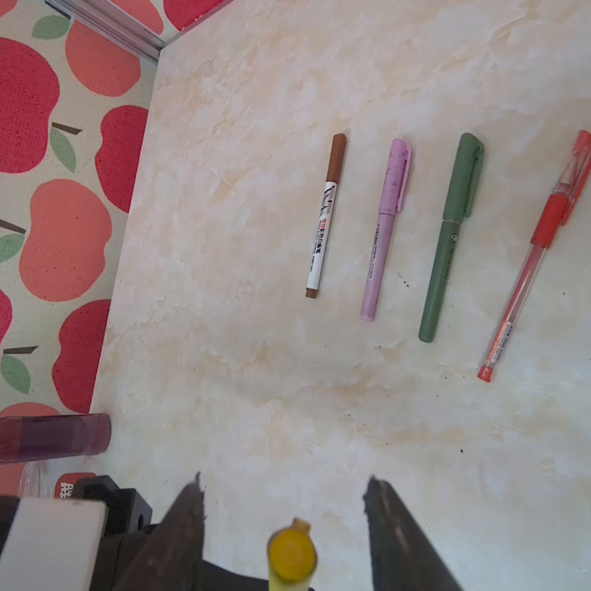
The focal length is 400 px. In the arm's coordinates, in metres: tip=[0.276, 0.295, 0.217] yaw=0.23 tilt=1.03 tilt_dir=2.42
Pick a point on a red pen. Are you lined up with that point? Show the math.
Red pen: at (539, 255)
Where the gripper would land, going straight down: (521, 444)
Error right in the image ≈ 0.028 m
Error up in the image ≈ 0.102 m
Image right, in the arm's axes = (cos(yaw), sin(yaw)) = (cos(0.23), sin(0.23)) = (0.974, 0.228)
Image up, in the arm's axes = (-sin(yaw), cos(yaw)) = (-0.228, 0.974)
Move = error right × image right + error up × image up = 0.028 × (0.974, 0.228) + 0.102 × (-0.228, 0.974) = (0.004, 0.106) m
Target = tip + move = (0.276, 0.295) + (0.004, 0.106) = (0.280, 0.401) m
Distance to move = √(0.004² + 0.106²) = 0.106 m
Lined up (within 0.02 m)? 0.106 ≥ 0.02, so no
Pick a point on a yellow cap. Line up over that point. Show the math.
Yellow cap: at (291, 560)
Where the gripper would land, going straight down: (521, 444)
Error right in the image ≈ 0.003 m
Error up in the image ≈ -0.011 m
Image right, in the arm's axes = (cos(yaw), sin(yaw)) = (cos(0.23), sin(0.23)) = (0.974, 0.228)
Image up, in the arm's axes = (-sin(yaw), cos(yaw)) = (-0.228, 0.974)
Move = error right × image right + error up × image up = 0.003 × (0.974, 0.228) + (-0.011) × (-0.228, 0.974) = (0.005, -0.010) m
Target = tip + move = (0.276, 0.295) + (0.005, -0.010) = (0.281, 0.285) m
Distance to move = √(0.005² + (-0.010)²) = 0.011 m
Lined up before moving (within 0.02 m)? 0.011 < 0.02, so yes
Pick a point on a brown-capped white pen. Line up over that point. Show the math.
Brown-capped white pen: at (325, 218)
Where the gripper would land, going straight down: (521, 444)
Error right in the image ≈ -0.128 m
Error up in the image ≈ 0.174 m
Image right, in the arm's axes = (cos(yaw), sin(yaw)) = (cos(0.23), sin(0.23)) = (0.974, 0.228)
Image up, in the arm's axes = (-sin(yaw), cos(yaw)) = (-0.228, 0.974)
Move = error right × image right + error up × image up = -0.128 × (0.974, 0.228) + 0.174 × (-0.228, 0.974) = (-0.164, 0.140) m
Target = tip + move = (0.276, 0.295) + (-0.164, 0.140) = (0.112, 0.435) m
Distance to move = √((-0.164)² + 0.140²) = 0.216 m
Lined up before moving (within 0.02 m)? 0.216 ≥ 0.02, so no
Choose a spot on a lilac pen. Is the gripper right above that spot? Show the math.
Lilac pen: at (387, 230)
Where the gripper would land, going straight down: (521, 444)
Error right in the image ≈ -0.069 m
Error up in the image ≈ 0.145 m
Image right, in the arm's axes = (cos(yaw), sin(yaw)) = (cos(0.23), sin(0.23)) = (0.974, 0.228)
Image up, in the arm's axes = (-sin(yaw), cos(yaw)) = (-0.228, 0.974)
Move = error right × image right + error up × image up = -0.069 × (0.974, 0.228) + 0.145 × (-0.228, 0.974) = (-0.100, 0.125) m
Target = tip + move = (0.276, 0.295) + (-0.100, 0.125) = (0.176, 0.420) m
Distance to move = √((-0.100)² + 0.125²) = 0.160 m
Lined up (within 0.02 m)? 0.160 ≥ 0.02, so no
